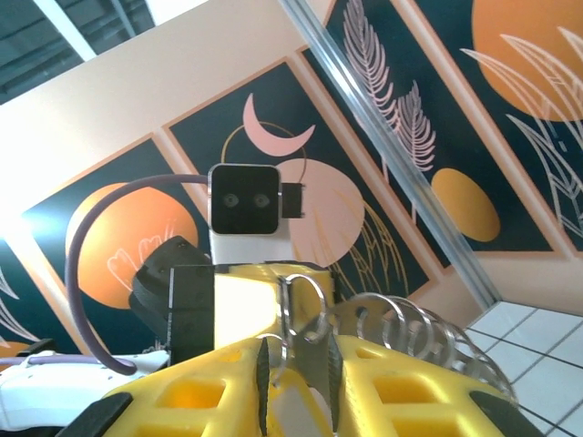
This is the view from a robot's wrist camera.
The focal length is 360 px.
[request] Depth to point (x=55, y=177), please. No need to be exact.
[reply] about 73cm
[request] How far is point (x=161, y=393) to point (x=117, y=16)? No need to be exact.
[reply] about 305cm
[request] How big is the depth gap between point (x=117, y=16) and point (x=161, y=393)? No need to be exact.
[reply] about 241cm
[request] Judging from the image, how far is point (x=118, y=309) from point (x=55, y=177)? No need to be exact.
[reply] about 30cm
